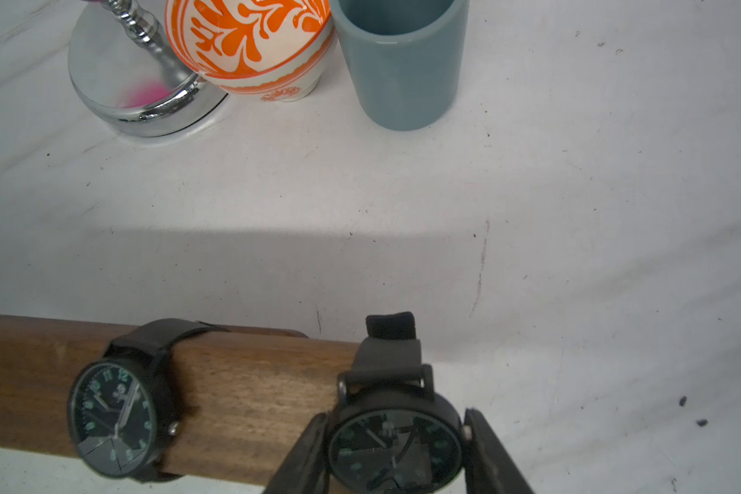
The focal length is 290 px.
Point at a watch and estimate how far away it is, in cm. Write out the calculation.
Pixel: (123, 407)
Edge pixels: (78, 375), (181, 407)
Size in the image = √((181 - 78)² + (407 - 375)²) = 108 px
True size ≈ 3.9 cm
Depth = focal length · true size / size in the image = 290 · 3.9 / 108 = 10.5 cm
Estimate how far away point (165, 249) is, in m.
0.221
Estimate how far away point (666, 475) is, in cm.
16.0
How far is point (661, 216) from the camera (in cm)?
18.8
